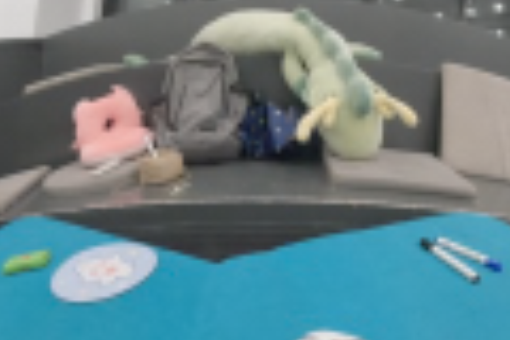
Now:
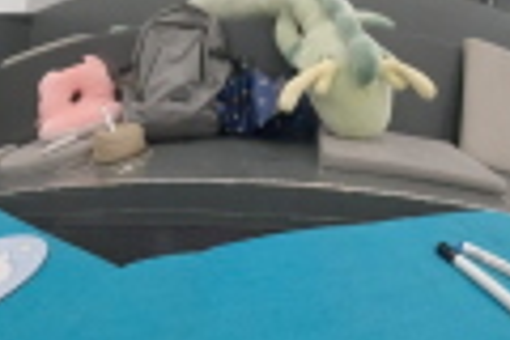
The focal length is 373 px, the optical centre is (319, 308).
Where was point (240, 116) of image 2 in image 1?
[259, 142]
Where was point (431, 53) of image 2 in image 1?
[413, 80]
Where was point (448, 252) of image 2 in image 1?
[428, 245]
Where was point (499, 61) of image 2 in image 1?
[472, 82]
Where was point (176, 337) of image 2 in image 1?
[278, 298]
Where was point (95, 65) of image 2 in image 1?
[123, 95]
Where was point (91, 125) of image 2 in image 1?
[131, 151]
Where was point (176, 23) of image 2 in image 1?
[199, 61]
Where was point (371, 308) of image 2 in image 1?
[383, 280]
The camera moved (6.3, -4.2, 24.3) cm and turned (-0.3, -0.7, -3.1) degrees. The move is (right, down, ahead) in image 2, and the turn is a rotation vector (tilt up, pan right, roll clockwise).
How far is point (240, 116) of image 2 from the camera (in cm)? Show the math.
In image 1: (259, 142)
Lens distortion: too large to triangulate
Depth by eye: about 94.8 cm
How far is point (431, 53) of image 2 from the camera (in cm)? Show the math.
In image 1: (413, 80)
Lens distortion: too large to triangulate
Depth by eye: about 97.4 cm
